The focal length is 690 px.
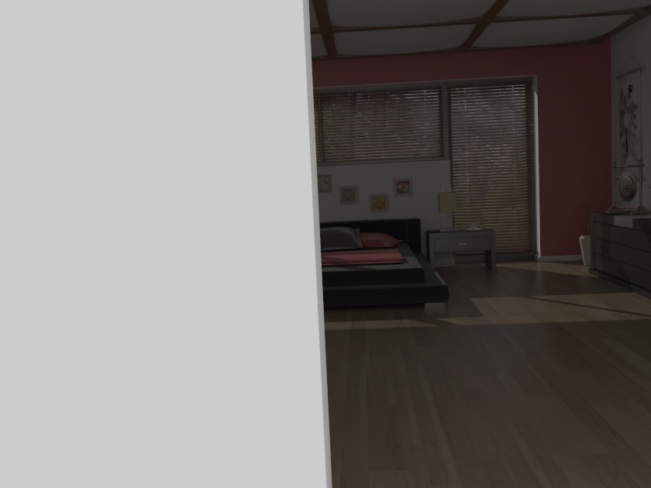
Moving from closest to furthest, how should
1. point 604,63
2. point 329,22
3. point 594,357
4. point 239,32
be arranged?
point 239,32 → point 594,357 → point 329,22 → point 604,63

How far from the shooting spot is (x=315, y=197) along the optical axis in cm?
164

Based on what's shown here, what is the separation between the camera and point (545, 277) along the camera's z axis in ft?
22.0

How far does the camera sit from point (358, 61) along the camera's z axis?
7.75m

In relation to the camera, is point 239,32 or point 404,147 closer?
point 239,32

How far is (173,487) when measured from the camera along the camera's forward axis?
161 cm

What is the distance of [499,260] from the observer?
26.6 feet

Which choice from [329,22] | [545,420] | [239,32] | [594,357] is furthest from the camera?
[329,22]

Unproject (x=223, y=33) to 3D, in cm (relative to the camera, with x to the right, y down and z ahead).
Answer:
(-22, -46, 150)

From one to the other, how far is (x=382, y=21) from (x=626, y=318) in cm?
300

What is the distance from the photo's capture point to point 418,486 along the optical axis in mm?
2361

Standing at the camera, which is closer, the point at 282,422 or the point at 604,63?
the point at 282,422

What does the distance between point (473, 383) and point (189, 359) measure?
87.1 inches

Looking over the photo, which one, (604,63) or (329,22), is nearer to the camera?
(329,22)

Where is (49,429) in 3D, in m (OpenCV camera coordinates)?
(-0.65, 0.44, 1.61)

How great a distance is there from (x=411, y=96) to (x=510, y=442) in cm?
579

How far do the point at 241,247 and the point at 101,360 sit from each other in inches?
16.7

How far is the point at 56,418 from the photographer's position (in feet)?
5.27

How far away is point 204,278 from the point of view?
156cm

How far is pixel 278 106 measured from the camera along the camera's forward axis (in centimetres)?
151

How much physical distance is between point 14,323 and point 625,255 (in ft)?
17.9

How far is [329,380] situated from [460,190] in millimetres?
4834

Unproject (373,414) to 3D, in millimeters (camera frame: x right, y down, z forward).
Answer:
(214, 765, 3095)
